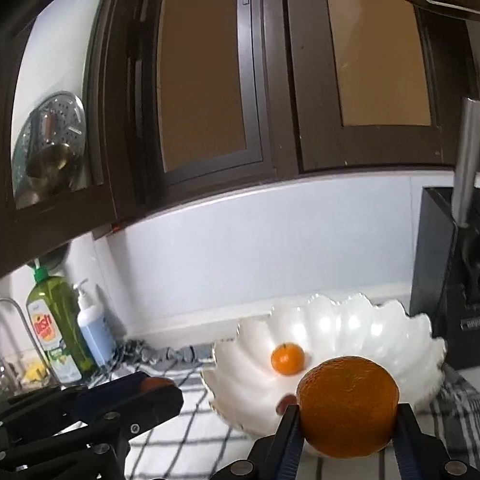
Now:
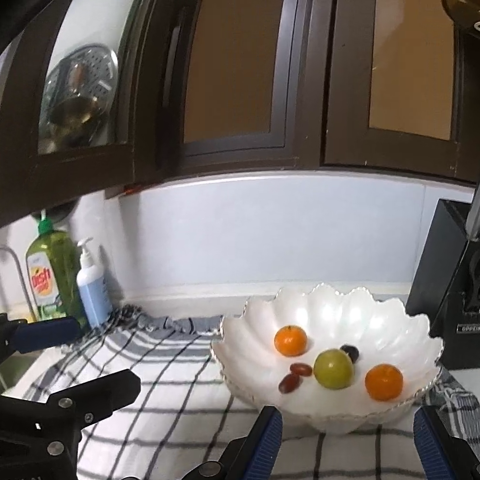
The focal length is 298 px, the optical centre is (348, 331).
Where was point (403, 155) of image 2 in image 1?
[384, 149]
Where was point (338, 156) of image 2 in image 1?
[317, 161]
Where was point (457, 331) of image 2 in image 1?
[462, 328]
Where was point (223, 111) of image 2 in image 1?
[197, 135]
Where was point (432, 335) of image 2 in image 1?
[434, 335]
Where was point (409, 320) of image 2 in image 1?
[409, 322]
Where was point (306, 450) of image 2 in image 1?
[305, 475]
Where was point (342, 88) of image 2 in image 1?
[308, 91]
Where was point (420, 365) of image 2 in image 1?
[423, 369]
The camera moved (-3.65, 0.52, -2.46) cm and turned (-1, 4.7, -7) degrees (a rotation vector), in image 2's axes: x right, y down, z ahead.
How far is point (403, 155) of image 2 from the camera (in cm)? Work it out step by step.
Match in image 1: (384, 149)
Lens distortion: too large to triangulate
Estimated depth ≈ 47.5 cm
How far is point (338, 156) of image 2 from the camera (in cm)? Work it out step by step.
Match in image 1: (317, 161)
Lens distortion: too large to triangulate
Estimated depth ≈ 46.3 cm
